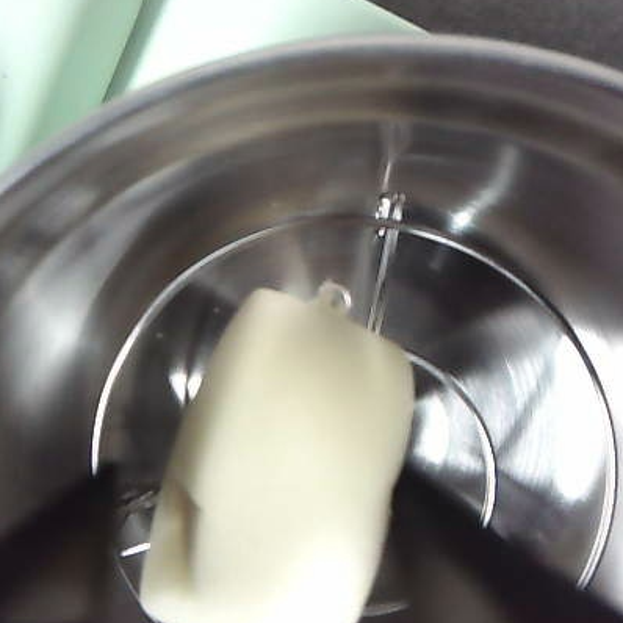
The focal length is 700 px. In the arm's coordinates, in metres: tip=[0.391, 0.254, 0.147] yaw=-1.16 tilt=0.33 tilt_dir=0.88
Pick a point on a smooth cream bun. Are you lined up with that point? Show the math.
Smooth cream bun: pixel (284, 481)
Going straight down, the gripper lands at: (256, 483)
Gap right in the picture ≈ 0.006 m
Gap up in the picture ≈ 0.006 m
Picture right, in the arm's axes = (cos(yaw), sin(yaw)) = (cos(-1.16), sin(-1.16)) = (0.399, -0.917)
Picture up, in the arm's axes = (-sin(yaw), cos(yaw)) = (0.917, 0.399)
Move = gap right × picture right + gap up × picture up = 0.006 × (0.399, -0.917) + 0.006 × (0.917, 0.399) = (0.008, -0.003) m
Goal = tip + move = (0.391, 0.254) + (0.008, -0.003) = (0.399, 0.251) m
Length of the move = √(0.008² + (-0.003)²) = 0.009 m
Lined up (within 0.02 m)? 0.009 < 0.02, so yes
